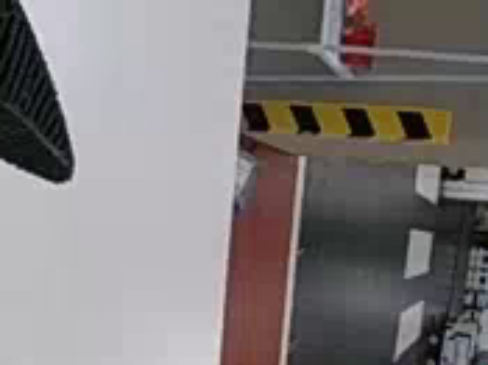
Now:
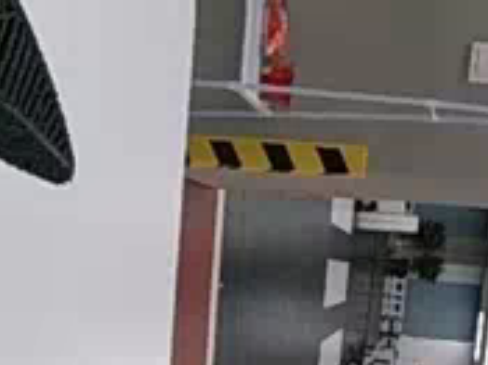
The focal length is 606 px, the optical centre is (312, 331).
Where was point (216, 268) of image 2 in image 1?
[294, 236]
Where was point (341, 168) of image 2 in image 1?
[423, 134]
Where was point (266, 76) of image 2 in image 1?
[347, 37]
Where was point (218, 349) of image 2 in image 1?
[296, 317]
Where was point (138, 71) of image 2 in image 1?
[188, 27]
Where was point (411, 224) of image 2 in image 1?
out of view
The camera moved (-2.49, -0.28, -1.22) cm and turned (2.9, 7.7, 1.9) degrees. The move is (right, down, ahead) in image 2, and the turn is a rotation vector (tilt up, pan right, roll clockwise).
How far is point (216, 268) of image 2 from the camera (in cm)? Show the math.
Match in image 1: (294, 236)
Lens distortion: small
With the camera's turn undone = (294, 236) rotated by (-2.9, -7.7, -1.9) degrees = (209, 268)
Parallax in x = 209 - 216 = -7 px, too small to triangulate
Depth ≈ 322.1 cm
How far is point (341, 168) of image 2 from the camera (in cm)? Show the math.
Match in image 1: (423, 134)
Lens distortion: small
With the camera's turn undone = (423, 134) rotated by (-2.9, -7.7, -1.9) degrees = (333, 168)
Parallax in x = 333 - 341 = -8 px, too small to triangulate
Depth ≈ 204.3 cm
